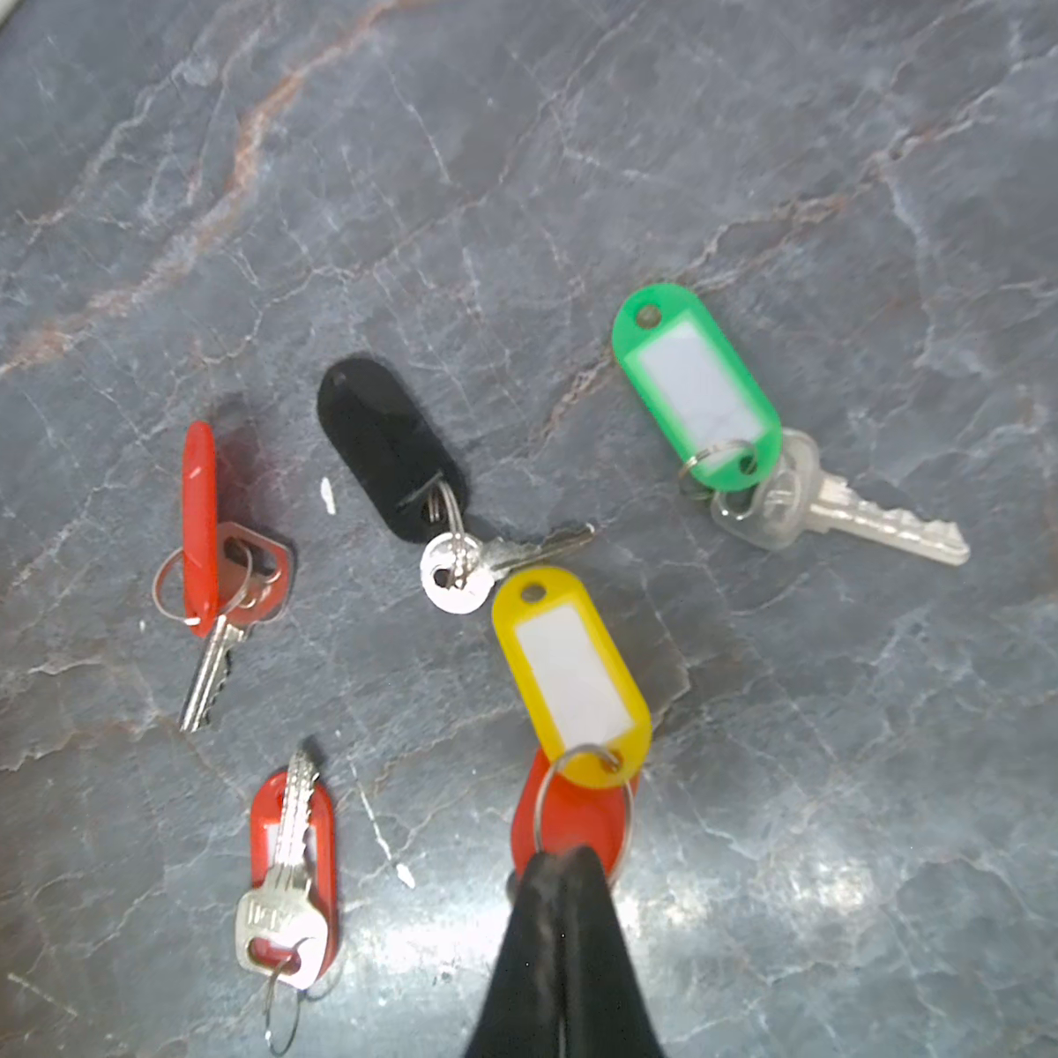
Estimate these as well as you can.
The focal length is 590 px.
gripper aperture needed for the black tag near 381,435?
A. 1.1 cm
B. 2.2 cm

B

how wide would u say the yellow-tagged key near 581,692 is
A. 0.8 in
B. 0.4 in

A

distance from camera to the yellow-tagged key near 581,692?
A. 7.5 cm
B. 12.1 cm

B

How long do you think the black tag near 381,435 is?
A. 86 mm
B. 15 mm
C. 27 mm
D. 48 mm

D

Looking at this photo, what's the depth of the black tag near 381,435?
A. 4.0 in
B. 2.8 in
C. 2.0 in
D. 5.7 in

D

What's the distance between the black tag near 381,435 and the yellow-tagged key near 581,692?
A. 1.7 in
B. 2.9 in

B

